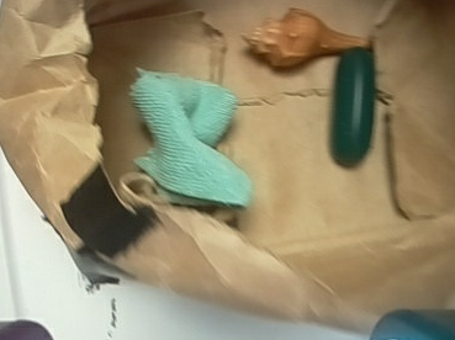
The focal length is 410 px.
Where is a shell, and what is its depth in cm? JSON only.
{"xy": [295, 38], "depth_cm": 23.3}
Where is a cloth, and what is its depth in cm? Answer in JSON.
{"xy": [184, 141], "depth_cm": 20.1}
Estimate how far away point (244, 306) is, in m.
0.130
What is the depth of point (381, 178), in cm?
25.1
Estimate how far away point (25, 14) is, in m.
0.147
